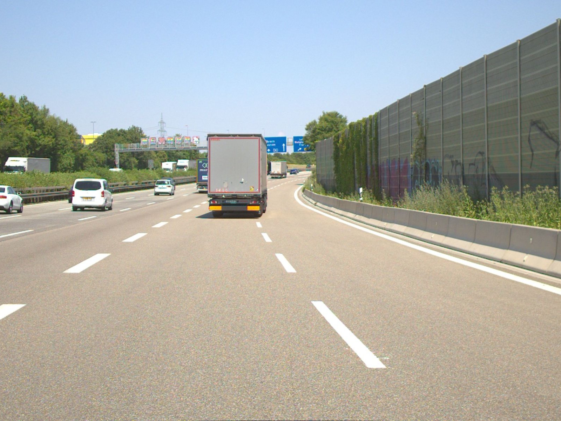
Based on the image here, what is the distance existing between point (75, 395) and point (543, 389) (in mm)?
3562

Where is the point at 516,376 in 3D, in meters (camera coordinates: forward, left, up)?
(10.01, -1.97, -1.37)

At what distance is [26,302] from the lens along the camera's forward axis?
15916 mm

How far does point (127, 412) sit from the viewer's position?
820cm

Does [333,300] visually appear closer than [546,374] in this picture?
No

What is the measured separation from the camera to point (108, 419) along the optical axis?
7885 millimetres

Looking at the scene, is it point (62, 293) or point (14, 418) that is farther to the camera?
point (62, 293)

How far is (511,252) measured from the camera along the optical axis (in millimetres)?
25829

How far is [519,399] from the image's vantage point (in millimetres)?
8831

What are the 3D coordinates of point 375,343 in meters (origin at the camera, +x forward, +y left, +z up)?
(12.02, -0.95, -1.32)

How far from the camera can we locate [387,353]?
441 inches

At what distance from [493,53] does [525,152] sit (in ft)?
14.5

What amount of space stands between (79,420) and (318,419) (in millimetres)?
1589

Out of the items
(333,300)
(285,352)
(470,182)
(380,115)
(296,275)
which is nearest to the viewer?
(285,352)

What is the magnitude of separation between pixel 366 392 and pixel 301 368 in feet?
4.67

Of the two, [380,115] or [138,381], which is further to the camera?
[380,115]

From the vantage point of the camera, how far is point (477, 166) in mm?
39487

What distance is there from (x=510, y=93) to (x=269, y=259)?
40.1 ft

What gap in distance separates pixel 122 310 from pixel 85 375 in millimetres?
5069

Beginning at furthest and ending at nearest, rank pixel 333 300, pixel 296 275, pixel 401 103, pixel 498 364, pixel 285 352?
pixel 401 103
pixel 296 275
pixel 333 300
pixel 285 352
pixel 498 364

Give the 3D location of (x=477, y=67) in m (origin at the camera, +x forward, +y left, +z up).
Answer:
(39.09, -6.41, 4.62)

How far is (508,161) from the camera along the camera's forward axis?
34.8 m

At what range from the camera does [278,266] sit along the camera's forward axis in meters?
23.6
